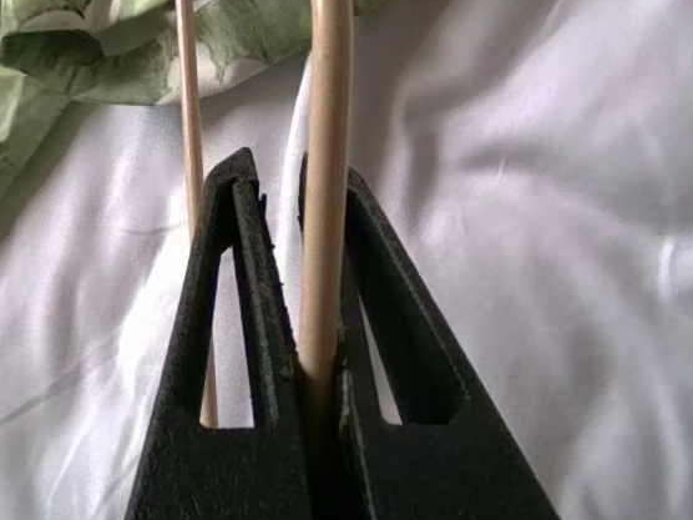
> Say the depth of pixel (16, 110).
Looks like 25 centimetres.
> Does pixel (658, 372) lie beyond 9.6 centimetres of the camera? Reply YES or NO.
YES
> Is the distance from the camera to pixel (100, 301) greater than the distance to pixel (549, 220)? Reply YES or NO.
YES
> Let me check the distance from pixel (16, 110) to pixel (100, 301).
About 7 centimetres.
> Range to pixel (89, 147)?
Close to 26 centimetres.
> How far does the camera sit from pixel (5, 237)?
Its depth is about 27 centimetres.
